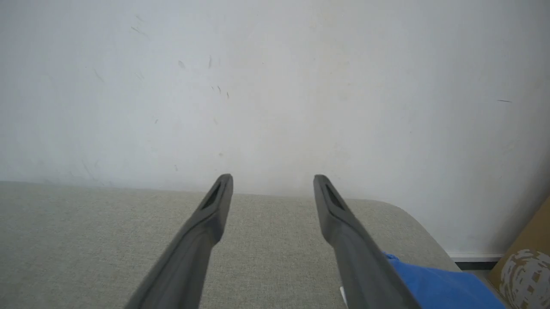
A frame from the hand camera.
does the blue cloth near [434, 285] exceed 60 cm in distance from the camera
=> No
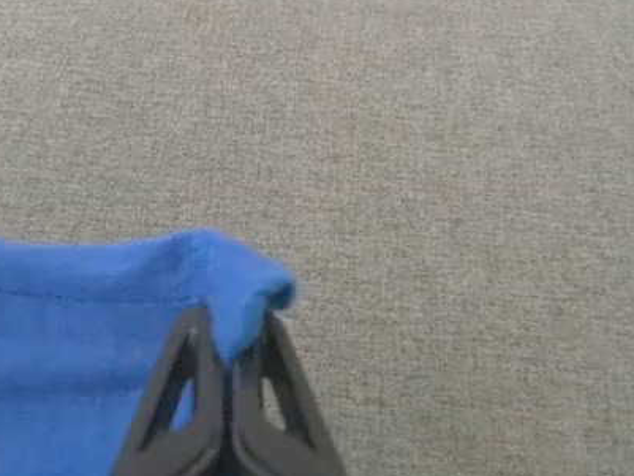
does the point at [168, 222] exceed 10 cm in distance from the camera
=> Yes
